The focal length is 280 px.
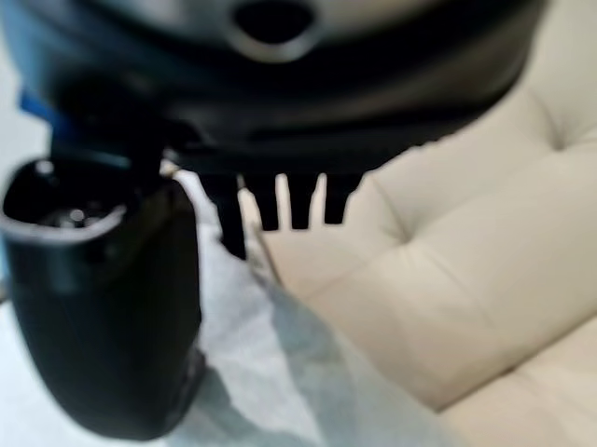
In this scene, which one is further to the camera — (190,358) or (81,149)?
(190,358)

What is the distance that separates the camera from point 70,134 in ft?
0.168

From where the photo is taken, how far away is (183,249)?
71mm

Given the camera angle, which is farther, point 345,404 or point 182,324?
point 345,404

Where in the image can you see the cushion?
[288, 382]

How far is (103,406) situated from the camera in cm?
6.3

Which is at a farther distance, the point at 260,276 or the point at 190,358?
the point at 260,276

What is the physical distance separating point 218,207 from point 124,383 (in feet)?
0.224

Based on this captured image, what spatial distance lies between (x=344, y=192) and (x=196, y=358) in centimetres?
8.9

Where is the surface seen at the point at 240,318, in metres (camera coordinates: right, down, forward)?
(-0.026, 0.041, 0.132)

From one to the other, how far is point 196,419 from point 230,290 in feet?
0.176

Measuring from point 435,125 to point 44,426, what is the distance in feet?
0.652

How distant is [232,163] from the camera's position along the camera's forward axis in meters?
0.072

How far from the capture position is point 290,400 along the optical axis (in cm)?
11.7

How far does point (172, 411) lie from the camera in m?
0.082

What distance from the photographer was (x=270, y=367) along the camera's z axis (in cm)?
12.2

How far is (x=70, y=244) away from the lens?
0.147 ft

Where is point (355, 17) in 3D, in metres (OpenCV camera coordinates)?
(0.009, -0.032, 0.042)
